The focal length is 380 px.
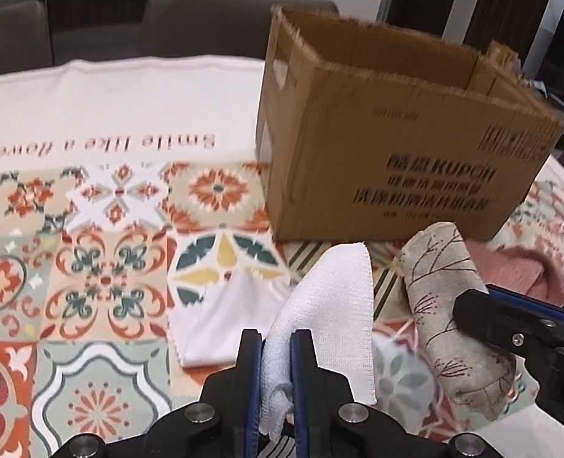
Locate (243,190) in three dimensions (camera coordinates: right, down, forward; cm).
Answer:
(-3.5, -3.6, 34.7)

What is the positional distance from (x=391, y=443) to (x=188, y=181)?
31.4 cm

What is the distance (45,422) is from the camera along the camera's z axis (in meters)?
0.17

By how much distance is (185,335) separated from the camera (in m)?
0.23

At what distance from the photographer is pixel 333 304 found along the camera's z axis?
13.9 cm

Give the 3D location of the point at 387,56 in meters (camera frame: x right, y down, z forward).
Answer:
(0.105, -0.173, 0.340)

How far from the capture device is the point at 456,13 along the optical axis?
2.28m

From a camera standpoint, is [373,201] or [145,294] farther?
[373,201]

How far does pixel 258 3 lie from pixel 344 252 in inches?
24.57

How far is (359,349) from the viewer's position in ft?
0.43

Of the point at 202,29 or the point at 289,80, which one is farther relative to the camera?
the point at 202,29

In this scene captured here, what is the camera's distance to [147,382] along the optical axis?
0.677 ft

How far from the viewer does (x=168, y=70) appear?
0.53 meters

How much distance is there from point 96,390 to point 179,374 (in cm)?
5.5

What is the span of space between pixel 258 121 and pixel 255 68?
0.26 m

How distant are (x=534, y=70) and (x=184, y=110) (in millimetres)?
3120

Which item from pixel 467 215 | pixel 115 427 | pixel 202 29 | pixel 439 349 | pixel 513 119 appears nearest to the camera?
pixel 439 349

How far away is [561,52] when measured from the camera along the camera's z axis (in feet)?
7.16

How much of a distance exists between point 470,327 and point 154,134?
36.5 centimetres

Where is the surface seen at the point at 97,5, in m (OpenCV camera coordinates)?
(-1.544, -1.925, 2.525)

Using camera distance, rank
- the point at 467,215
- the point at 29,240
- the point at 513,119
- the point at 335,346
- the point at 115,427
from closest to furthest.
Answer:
the point at 335,346 < the point at 115,427 < the point at 513,119 < the point at 29,240 < the point at 467,215

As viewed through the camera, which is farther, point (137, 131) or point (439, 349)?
point (137, 131)

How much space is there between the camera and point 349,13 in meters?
1.32
